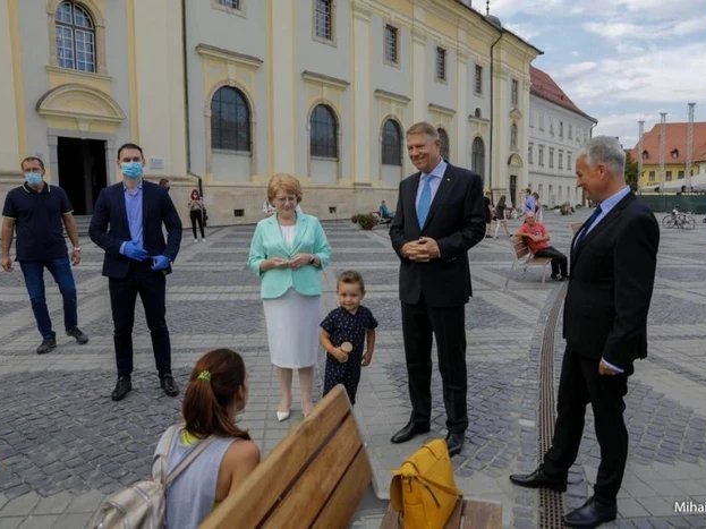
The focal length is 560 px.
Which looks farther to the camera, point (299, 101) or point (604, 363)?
point (299, 101)

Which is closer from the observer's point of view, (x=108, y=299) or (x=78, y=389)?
(x=78, y=389)

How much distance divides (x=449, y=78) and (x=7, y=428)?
36125 millimetres

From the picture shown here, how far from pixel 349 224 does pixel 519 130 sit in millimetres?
26030

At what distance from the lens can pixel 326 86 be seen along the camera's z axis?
90.5 ft

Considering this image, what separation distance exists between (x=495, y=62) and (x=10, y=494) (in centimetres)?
4405

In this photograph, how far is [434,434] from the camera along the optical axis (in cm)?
396

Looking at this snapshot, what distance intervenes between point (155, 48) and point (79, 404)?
63.9ft

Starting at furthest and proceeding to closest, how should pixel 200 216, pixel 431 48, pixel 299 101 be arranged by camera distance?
pixel 431 48 → pixel 299 101 → pixel 200 216

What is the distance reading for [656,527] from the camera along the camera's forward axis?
112 inches

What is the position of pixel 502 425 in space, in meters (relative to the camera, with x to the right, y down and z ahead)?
(1.10, 1.19, 4.14)

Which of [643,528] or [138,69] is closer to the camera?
[643,528]

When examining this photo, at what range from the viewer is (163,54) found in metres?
21.0

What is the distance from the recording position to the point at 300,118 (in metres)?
26.6

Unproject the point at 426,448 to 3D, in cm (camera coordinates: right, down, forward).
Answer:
(27, 67, 206)

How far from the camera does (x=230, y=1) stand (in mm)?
23636

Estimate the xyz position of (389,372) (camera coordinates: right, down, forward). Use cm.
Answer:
(35, 104, 541)

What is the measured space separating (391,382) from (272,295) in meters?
1.70

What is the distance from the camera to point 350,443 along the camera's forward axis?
219 cm

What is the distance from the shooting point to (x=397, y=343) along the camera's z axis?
6.44 m

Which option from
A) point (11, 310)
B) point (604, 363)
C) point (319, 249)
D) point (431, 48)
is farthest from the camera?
point (431, 48)

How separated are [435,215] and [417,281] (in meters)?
0.43

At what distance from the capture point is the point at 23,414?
431 cm
